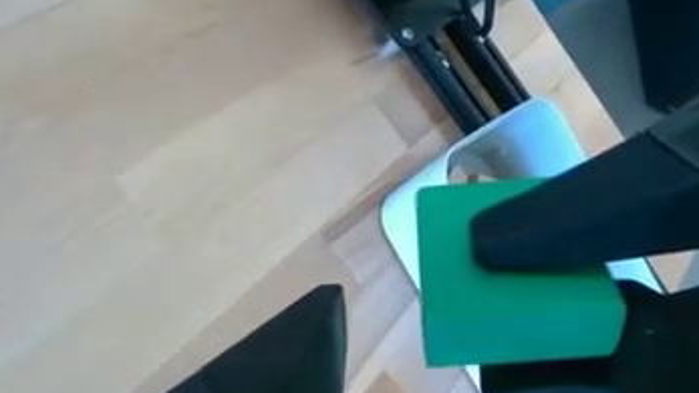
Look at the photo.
| depth reading for the green block at pixel (504, 317) | 9.8 cm. |
| wrist frame vert delta from the tool axis to the green block at pixel (504, 317) | Up by 0.6 cm. |
